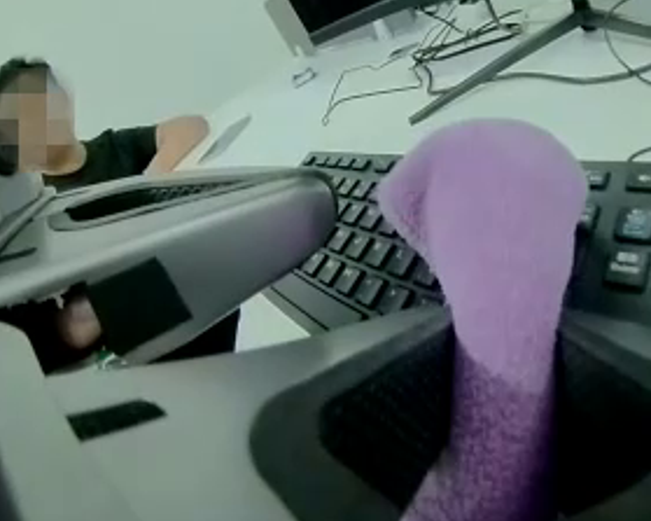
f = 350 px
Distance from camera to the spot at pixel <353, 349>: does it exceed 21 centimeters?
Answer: nope
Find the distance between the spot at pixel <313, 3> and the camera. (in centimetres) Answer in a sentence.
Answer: From the look of it, the spot at pixel <313, 3> is 35 centimeters from the camera.
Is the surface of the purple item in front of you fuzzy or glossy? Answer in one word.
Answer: Fuzzy
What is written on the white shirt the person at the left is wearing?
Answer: The person's shirt is black, not white.
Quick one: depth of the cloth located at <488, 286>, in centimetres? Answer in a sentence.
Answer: The z-distance from the camera to the cloth located at <488, 286> is 9 centimeters.
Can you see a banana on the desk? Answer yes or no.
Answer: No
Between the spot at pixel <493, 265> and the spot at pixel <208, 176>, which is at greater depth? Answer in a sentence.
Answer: In this photo, of the spot at pixel <493, 265> and the spot at pixel <208, 176>, the more distant one is the spot at pixel <208, 176>.
